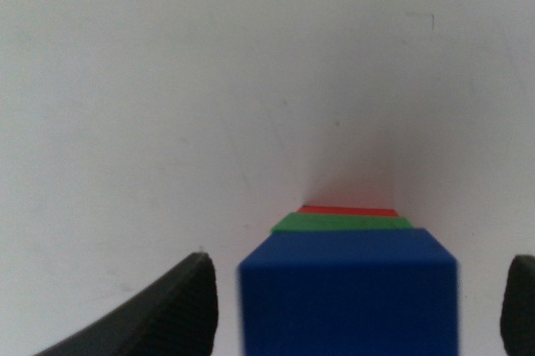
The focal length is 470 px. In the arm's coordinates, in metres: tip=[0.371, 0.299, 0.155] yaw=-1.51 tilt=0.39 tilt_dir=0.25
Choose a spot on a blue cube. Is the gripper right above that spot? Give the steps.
Blue cube: pixel (348, 292)
Spot straight below the gripper: (360, 270)
Gap right in the image ~ -0.004 m
Gap up in the image ~ -0.007 m
Image right, in the arm's axes = (cos(yaw), sin(yaw)) = (cos(-1.51), sin(-1.51)) = (0.061, -0.998)
Image up, in the arm's axes = (-sin(yaw), cos(yaw)) = (0.998, 0.061)
Move = gap right * image right + gap up * image up = -0.004 * (0.061, -0.998) + (-0.007) * (0.998, 0.061) = (-0.007, 0.004) m
Target = tip + move = (0.371, 0.299) + (-0.007, 0.004) = (0.364, 0.303) m
Distance to move = sqrt((-0.007)**2 + 0.004**2) = 0.008 m
Lined up (within 0.02 m)? 0.008 < 0.02, so yes
